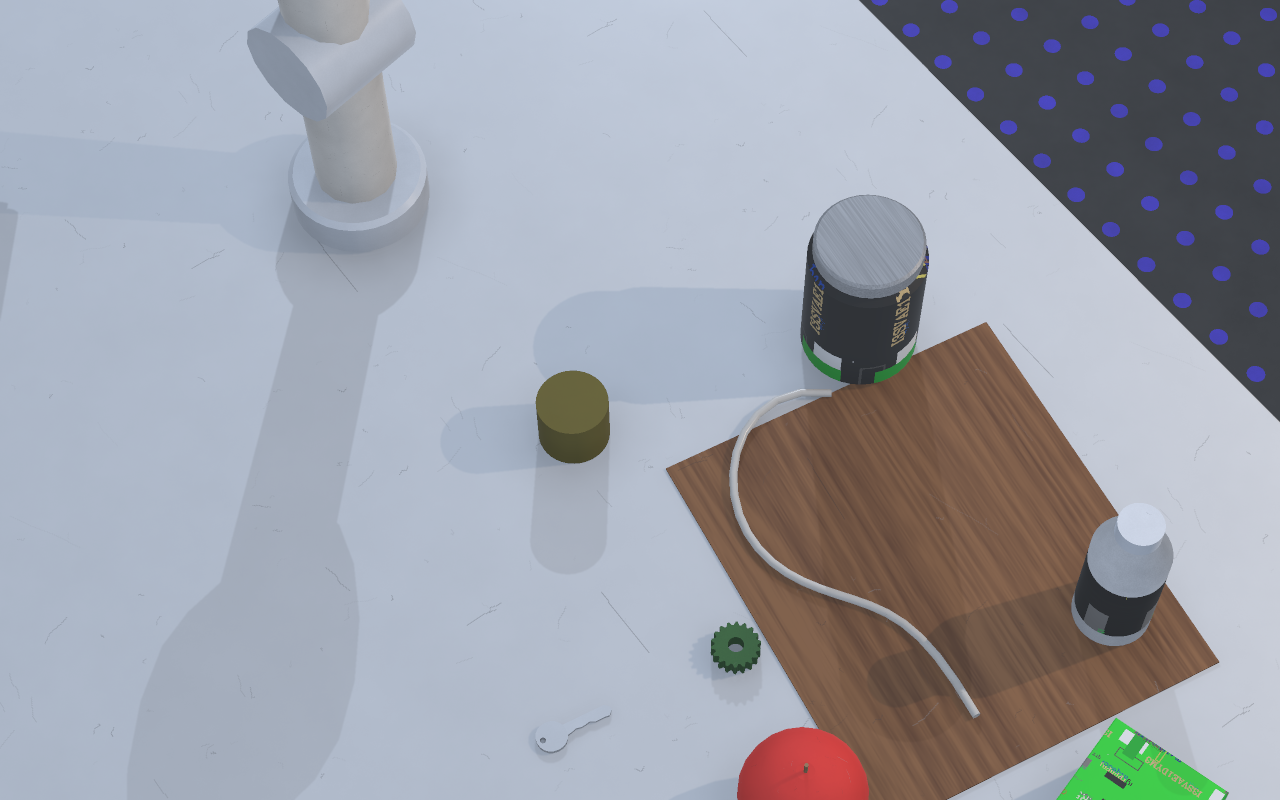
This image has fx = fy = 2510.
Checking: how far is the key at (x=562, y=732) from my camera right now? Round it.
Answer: 5 ft
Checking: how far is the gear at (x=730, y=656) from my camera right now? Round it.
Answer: 5 ft
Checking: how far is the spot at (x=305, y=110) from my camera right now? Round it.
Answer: 5 ft
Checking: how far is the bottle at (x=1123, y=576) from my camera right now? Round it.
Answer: 5 ft
